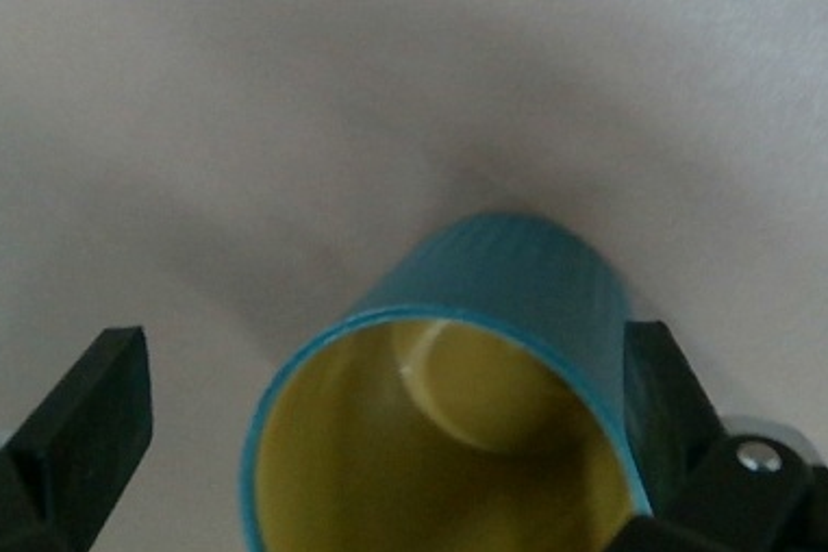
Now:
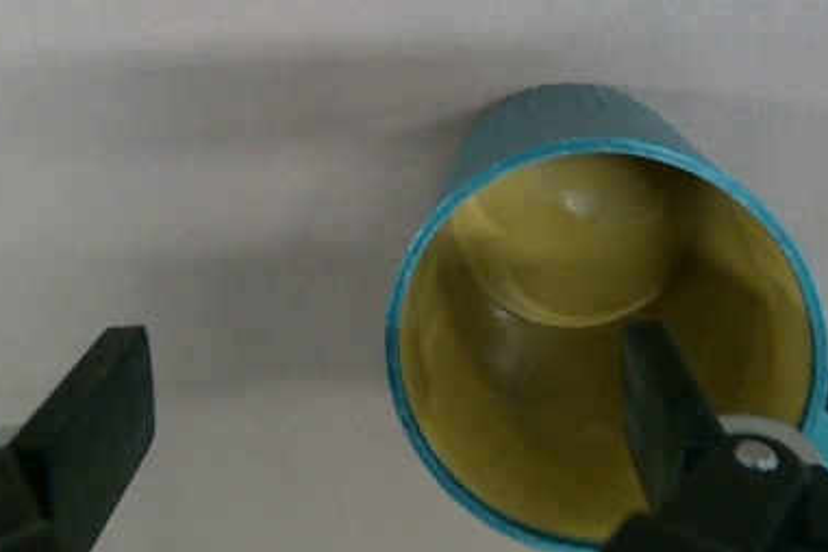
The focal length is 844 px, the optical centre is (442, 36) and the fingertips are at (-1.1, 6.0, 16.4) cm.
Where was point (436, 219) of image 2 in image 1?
[382, 315]
